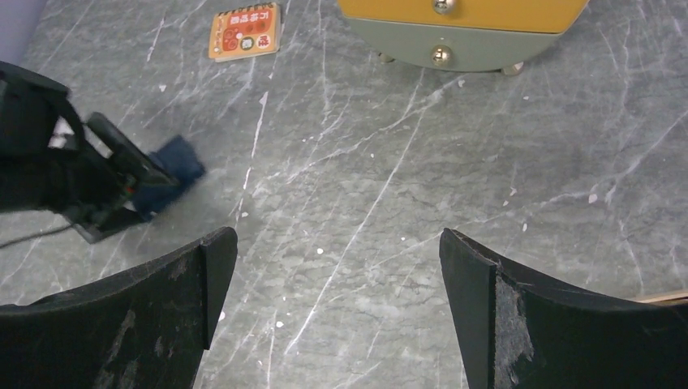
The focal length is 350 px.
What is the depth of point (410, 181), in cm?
41.5
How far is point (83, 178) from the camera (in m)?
0.347
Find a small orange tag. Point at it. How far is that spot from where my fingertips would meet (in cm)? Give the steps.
Where the fingertips would meet: pixel (336, 237), depth: about 14.9 cm
Small orange tag: pixel (245, 33), depth: about 51.8 cm
Ahead = object depth - fingertip depth = 51.8 - 14.9 = 36.9 cm
Right of the fingertips: about -14.9 cm
Down from the fingertips: about -25.4 cm
Total distance = sqrt(ahead^2 + right^2 + down^2) = sqrt(36.9^2 + (-14.9)^2 + (-25.4)^2) = 47.2 cm
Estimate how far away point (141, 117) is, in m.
0.533
